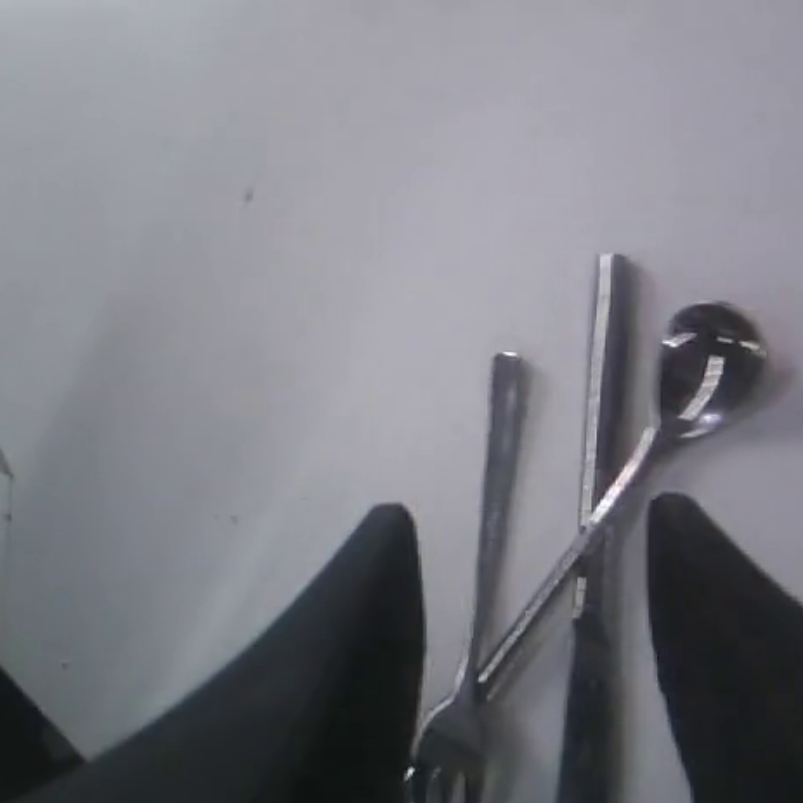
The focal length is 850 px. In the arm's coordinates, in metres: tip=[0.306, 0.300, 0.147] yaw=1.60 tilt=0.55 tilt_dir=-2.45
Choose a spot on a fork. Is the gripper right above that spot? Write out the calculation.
Fork: at (493, 502)
Where the gripper would land: (680, 520)
Offset right in the image ≈ -0.062 m
Offset up in the image ≈ 0.004 m
Image right, in the arm's axes = (cos(yaw), sin(yaw)) = (cos(1.60), sin(1.60)) = (-0.029, 1.000)
Image up, in the arm's axes = (-sin(yaw), cos(yaw)) = (-1.000, -0.029)
Move = offset right · image right + offset up · image up = -0.062 · (-0.029, 1.000) + 0.004 · (-1.000, -0.029) = (-0.002, -0.062) m
New position = tip + move = (0.306, 0.300) + (-0.002, -0.062) = (0.304, 0.238) m
Length of the move = √((-0.002)² + (-0.062)²) = 0.062 m
Lined up (within 0.02 m)? 0.062 ≥ 0.02, so no
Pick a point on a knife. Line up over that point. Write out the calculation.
Knife: at (600, 417)
Where the gripper would land: (680, 520)
Offset right in the image ≈ -0.025 m
Offset up in the image ≈ 0.033 m
Image right, in the arm's axes = (cos(yaw), sin(yaw)) = (cos(1.60), sin(1.60)) = (-0.029, 1.000)
Image up, in the arm's axes = (-sin(yaw), cos(yaw)) = (-1.000, -0.029)
Move = offset right · image right + offset up · image up = -0.025 · (-0.029, 1.000) + 0.033 · (-1.000, -0.029) = (-0.032, -0.026) m
New position = tip + move = (0.306, 0.300) + (-0.032, -0.026) = (0.274, 0.274) m
Length of the move = √((-0.032)² + (-0.026)²) = 0.041 m
Lined up to begin with (within 0.02 m)? 0.041 ≥ 0.02, so no
